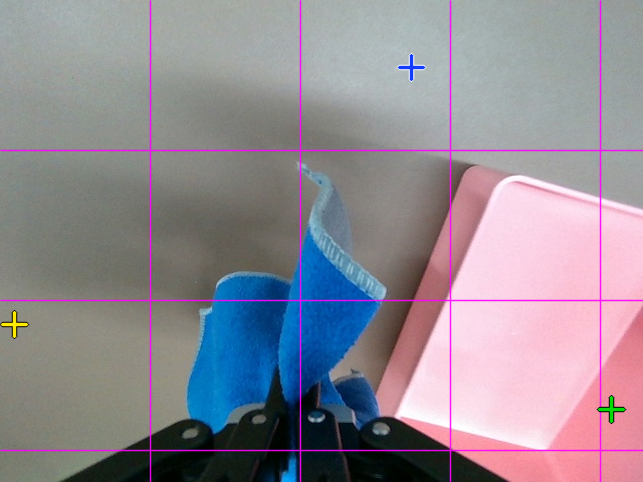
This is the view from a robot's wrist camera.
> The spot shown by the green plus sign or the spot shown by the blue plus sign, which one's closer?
The spot shown by the blue plus sign.
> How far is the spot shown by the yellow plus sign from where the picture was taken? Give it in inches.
~17.8 in.
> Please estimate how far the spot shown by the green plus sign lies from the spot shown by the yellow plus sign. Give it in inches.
~26.2 in.
